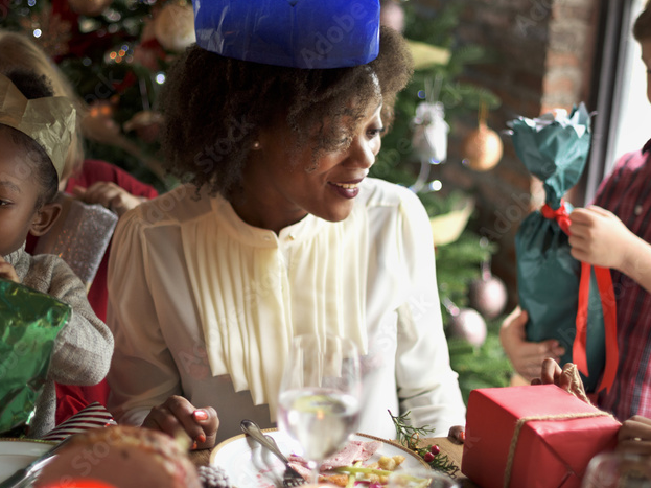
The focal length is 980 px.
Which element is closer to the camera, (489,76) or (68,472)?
(68,472)

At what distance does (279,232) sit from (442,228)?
147 cm

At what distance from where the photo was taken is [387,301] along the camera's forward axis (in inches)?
73.7

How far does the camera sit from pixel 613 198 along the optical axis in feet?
7.78

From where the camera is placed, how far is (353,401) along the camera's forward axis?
111 cm

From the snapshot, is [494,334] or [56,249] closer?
[56,249]

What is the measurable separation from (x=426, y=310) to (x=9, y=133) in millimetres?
844

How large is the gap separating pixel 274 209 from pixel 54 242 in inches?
21.1

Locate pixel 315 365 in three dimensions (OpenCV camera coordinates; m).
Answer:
(-0.01, 0.14, 1.13)

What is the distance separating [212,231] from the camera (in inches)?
72.8

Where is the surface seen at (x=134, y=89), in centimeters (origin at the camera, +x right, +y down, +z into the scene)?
(-64, -52, 323)

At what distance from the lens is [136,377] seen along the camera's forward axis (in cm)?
180

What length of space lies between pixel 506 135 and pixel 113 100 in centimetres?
157

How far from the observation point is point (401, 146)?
3.28m

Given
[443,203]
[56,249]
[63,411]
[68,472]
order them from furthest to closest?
[443,203]
[56,249]
[63,411]
[68,472]

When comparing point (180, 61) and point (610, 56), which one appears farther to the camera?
point (610, 56)

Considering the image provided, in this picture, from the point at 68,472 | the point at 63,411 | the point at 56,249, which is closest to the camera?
the point at 68,472

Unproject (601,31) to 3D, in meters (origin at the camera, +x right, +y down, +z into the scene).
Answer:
(0.98, -0.76, 3.49)

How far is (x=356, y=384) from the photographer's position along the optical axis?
3.71 feet

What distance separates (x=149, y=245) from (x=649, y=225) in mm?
1147

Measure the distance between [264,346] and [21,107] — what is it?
0.61m

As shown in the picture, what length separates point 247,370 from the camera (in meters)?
1.76

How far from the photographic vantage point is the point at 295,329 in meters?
1.81
